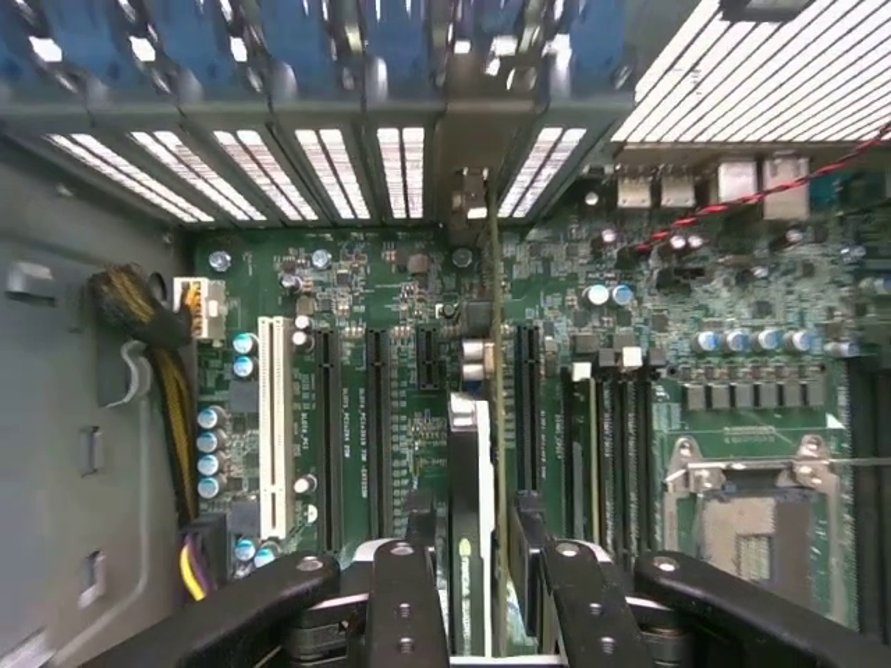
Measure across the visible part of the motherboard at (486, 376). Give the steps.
True span ≈ 27.7 cm
Endpoints: (198, 354), (850, 405)
Apparent span = √((850 - 198)² + (405 - 354)²) = 654 px
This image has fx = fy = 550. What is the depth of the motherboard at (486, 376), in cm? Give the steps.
Depth = focal length · true span / apparent span = 550 · 27.7 / 654 = 23.3 cm
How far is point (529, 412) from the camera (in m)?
0.227
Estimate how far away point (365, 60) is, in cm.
11.7
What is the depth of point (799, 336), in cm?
22.7
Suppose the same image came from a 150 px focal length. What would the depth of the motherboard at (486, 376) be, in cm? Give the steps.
Depth = focal length · true span / apparent span = 150 · 27.7 / 654 = 6.4 cm
